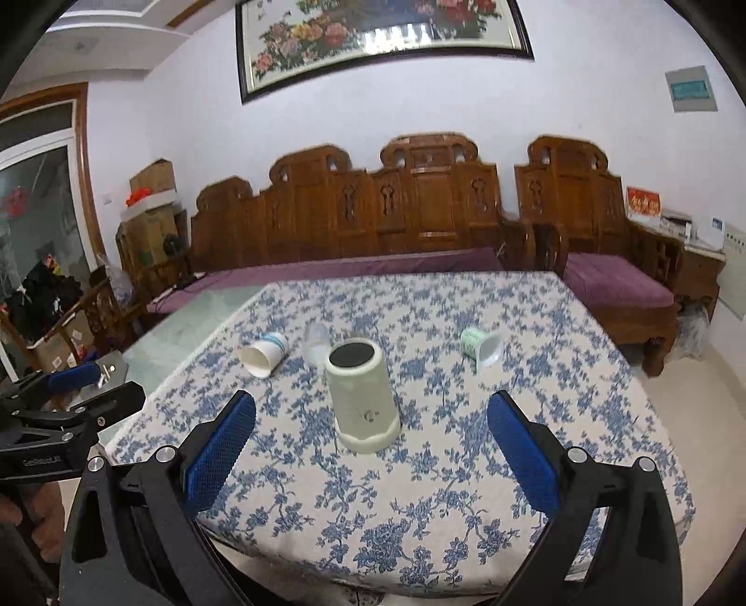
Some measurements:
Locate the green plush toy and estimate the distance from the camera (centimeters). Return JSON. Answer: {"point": null, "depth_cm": null}
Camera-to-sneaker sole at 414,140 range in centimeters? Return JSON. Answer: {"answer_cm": null}
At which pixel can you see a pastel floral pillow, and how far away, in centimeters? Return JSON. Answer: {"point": null, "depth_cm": null}
